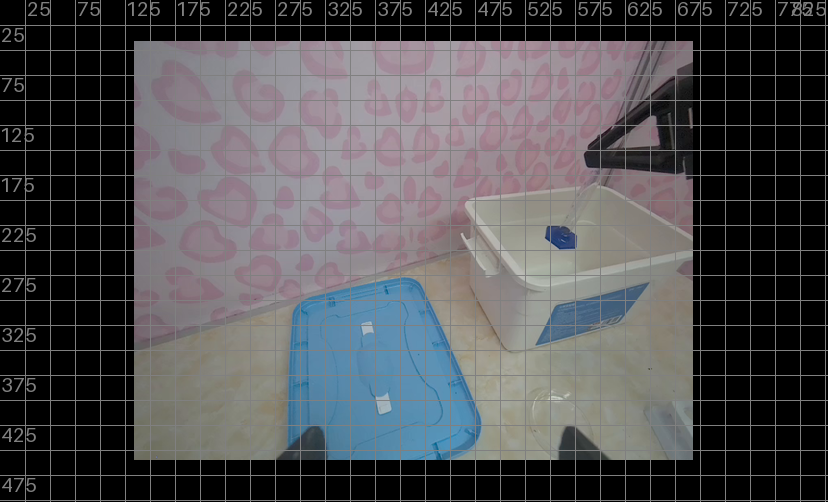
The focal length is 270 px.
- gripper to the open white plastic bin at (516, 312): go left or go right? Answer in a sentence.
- To center on the open white plastic bin at (516, 312), the arm must translate right.
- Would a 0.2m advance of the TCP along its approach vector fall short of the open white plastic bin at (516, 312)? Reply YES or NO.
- YES
